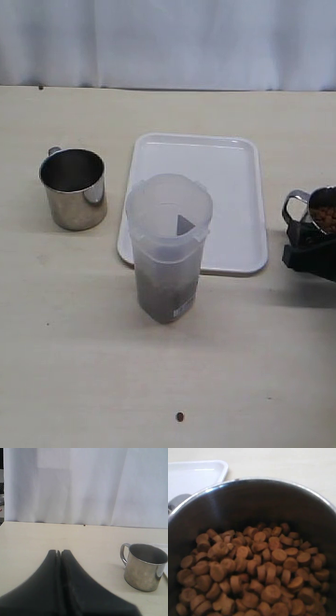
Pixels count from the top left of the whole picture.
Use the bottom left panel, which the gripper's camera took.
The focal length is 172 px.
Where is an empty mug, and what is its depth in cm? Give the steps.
Pixel: (144, 567)
Endpoints: (132, 586), (148, 544)
Size in pixels = sqrt((148 - 132)^2 + (586 - 544)^2) = 45 px
Physical size: about 10.5 cm
Distance from the camera = focal length * physical size / size in pixels = 172 * 10.5 / 45 = 40.1 cm
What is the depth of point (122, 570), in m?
0.46
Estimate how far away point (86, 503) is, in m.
0.67
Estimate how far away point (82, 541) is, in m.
0.58
